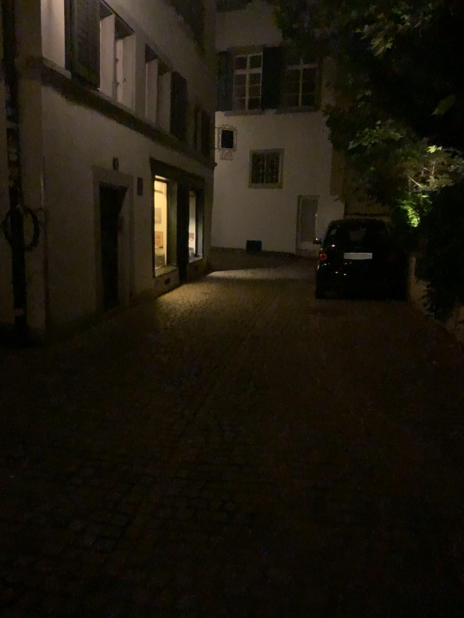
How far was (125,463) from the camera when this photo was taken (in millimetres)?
3180

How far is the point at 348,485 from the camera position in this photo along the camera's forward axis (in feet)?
9.71

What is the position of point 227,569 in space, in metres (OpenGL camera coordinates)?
(-0.02, -1.16, -2.24)

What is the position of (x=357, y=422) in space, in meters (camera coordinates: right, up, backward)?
(0.95, -0.90, -3.86)

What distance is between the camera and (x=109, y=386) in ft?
14.9

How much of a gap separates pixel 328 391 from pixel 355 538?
7.05 feet

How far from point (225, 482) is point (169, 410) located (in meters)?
1.18

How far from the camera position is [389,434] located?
3643 mm

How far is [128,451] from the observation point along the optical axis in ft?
11.0

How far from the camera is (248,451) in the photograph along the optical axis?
3393mm

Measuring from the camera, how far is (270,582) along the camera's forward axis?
2.18 meters

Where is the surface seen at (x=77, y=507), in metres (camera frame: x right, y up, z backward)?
(-0.80, -1.07, -2.69)

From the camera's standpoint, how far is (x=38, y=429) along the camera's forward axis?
358cm

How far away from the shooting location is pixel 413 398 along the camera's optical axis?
4371 mm
